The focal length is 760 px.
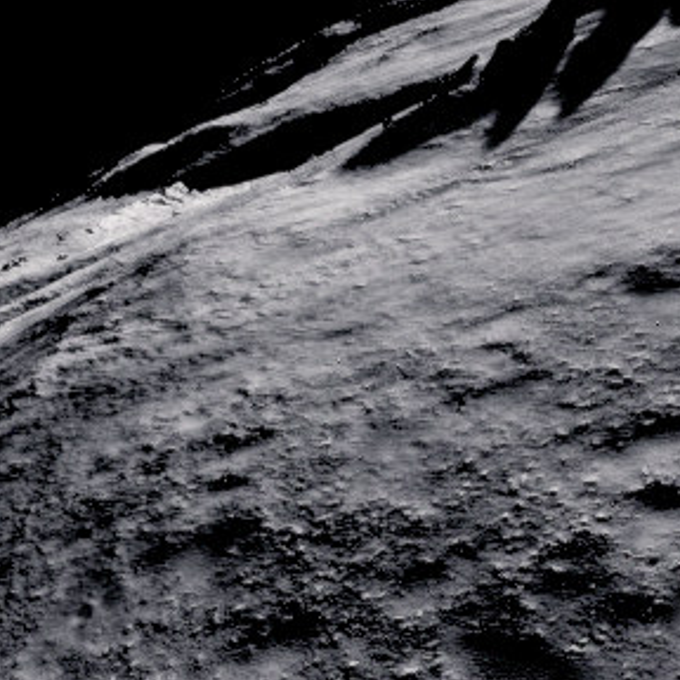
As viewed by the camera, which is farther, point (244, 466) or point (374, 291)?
point (374, 291)

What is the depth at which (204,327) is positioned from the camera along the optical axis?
17.4 meters

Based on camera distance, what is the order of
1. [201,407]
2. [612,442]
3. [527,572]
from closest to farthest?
[527,572] → [612,442] → [201,407]

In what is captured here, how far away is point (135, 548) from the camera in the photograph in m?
9.99

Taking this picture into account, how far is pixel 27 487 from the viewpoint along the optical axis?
44.3 feet

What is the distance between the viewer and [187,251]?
25040 millimetres

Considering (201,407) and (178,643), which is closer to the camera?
(178,643)

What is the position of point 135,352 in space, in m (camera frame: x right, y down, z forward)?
(-4.61, 0.26, 17.69)

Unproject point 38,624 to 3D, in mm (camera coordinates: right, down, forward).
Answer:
(-3576, 3390, 9533)

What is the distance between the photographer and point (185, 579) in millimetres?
8916

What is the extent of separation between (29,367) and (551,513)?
57.2ft

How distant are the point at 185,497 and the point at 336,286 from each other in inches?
260

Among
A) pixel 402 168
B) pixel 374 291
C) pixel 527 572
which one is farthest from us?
pixel 402 168

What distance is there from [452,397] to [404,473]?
57.5 inches

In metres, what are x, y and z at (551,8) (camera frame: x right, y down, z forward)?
(9.44, -14.76, 32.27)

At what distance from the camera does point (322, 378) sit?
12.1 metres

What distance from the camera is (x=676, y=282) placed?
9.80 metres

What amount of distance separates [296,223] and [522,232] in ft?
35.1

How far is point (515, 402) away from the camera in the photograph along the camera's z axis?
9011 mm

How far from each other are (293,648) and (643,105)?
17852 mm

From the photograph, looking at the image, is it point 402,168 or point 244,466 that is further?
point 402,168

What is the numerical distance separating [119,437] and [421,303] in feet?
19.1

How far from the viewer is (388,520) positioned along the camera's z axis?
8.13 meters
